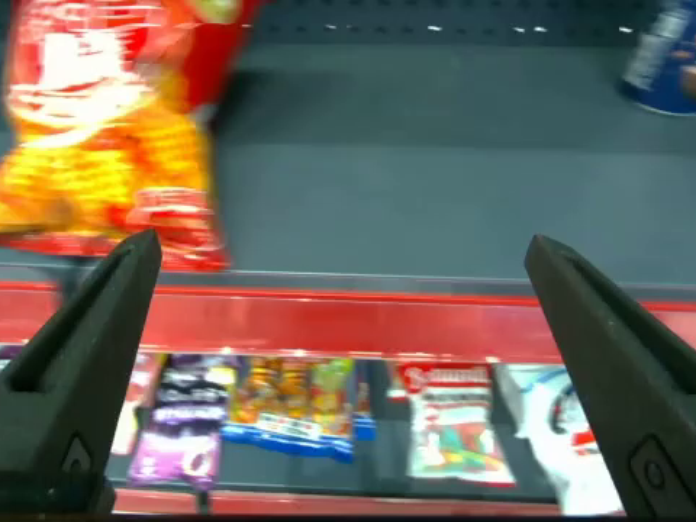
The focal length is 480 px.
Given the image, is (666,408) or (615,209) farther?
(615,209)

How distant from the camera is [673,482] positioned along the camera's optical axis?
0.259ft

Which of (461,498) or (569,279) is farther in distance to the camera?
(461,498)

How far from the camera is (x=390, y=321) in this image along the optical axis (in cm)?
25.5

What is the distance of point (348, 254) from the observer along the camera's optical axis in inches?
10.29

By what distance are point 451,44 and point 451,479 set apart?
448 mm

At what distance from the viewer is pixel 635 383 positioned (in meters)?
0.088

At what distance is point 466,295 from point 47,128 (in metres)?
0.229

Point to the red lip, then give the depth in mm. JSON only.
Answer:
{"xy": [428, 311], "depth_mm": 253}

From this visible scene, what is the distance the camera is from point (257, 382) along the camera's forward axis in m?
0.564

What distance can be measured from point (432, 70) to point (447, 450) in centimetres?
40.0

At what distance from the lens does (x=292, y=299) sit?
0.248 meters

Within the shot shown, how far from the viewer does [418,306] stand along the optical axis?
0.251m

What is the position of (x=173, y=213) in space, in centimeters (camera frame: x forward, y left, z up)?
(23.3, 8.8, 2.4)

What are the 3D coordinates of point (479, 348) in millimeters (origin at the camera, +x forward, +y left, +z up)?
(262, -71, -48)

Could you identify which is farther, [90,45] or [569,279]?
[90,45]

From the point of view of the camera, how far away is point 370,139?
33.1 centimetres

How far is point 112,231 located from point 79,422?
0.185 m
